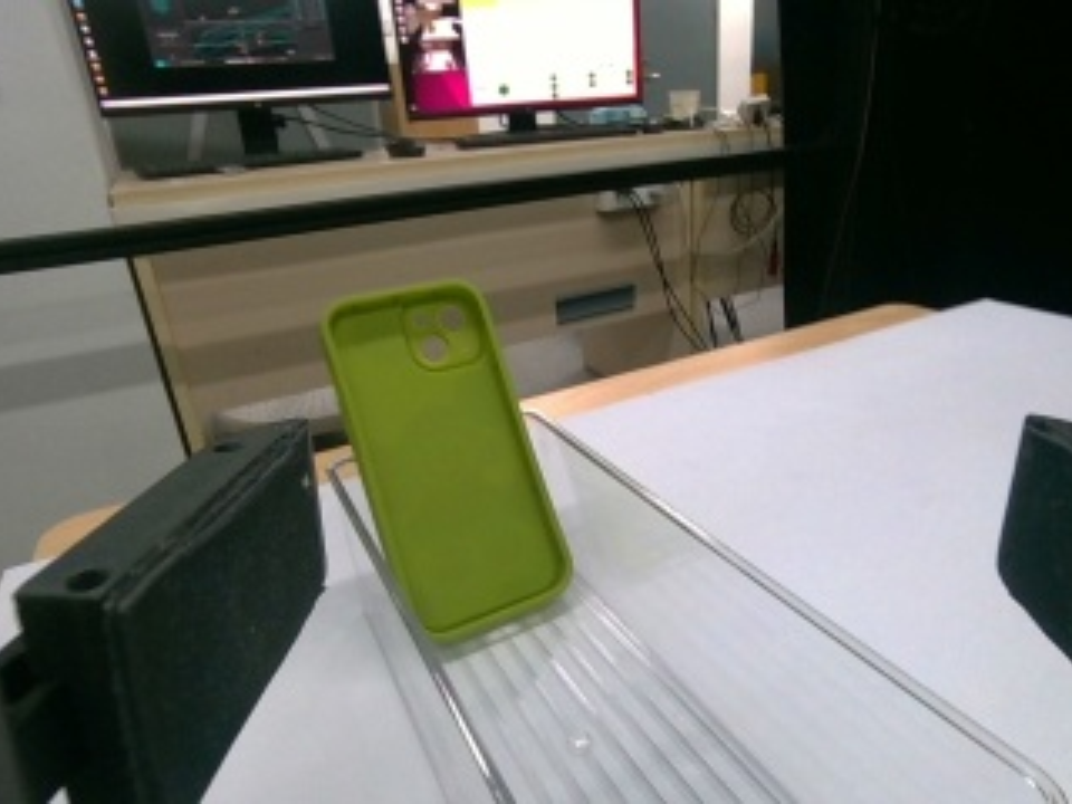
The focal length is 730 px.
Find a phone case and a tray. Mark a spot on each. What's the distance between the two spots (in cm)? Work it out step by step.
Phone case: at (447, 457), depth ≈ 32.2 cm
Tray: at (809, 641), depth ≈ 20.1 cm
Difference in the image plane ≈ 13.0 cm
Depth difference = 32.2 − 20.1 = 12.1 cm
Total distance = √(difference in the image plane² + depth difference²) = √(13.0² + 12.1²) = 17.8 cm
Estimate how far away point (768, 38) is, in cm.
372.7
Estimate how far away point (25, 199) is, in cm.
112.8
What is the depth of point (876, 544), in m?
0.35
